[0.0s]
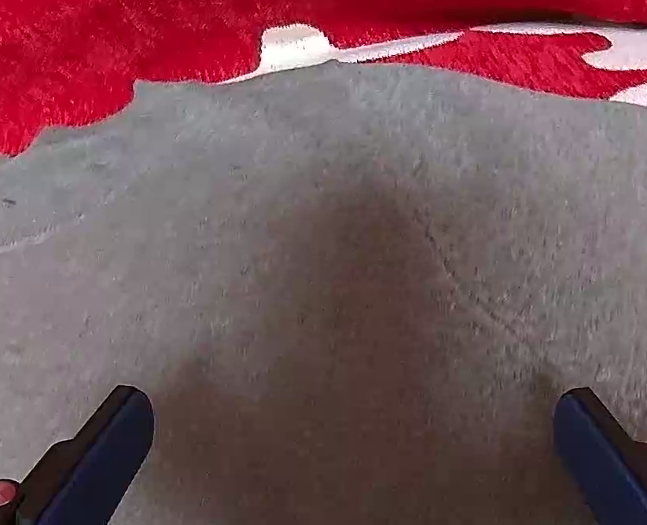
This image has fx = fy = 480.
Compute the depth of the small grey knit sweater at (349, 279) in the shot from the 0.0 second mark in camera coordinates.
15.0 cm, roughly.
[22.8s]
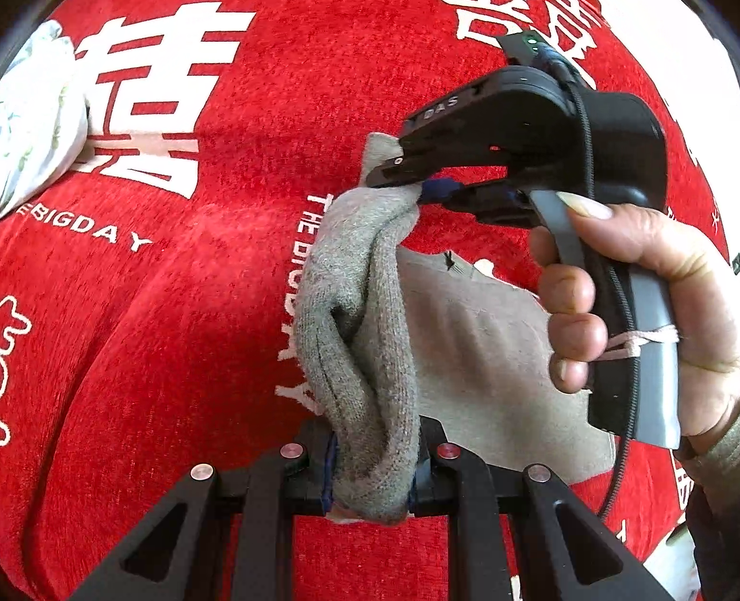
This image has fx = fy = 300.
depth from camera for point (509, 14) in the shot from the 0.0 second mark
About 22.3 cm.
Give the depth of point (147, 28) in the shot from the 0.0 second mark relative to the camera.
Its depth is about 21.7 cm.
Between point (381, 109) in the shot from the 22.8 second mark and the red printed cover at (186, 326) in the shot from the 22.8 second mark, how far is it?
About 28.5 cm, straight-line.
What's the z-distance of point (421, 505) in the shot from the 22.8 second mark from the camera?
Its depth is about 6.3 cm.
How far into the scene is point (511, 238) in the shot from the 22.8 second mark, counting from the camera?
35.6 cm, roughly.
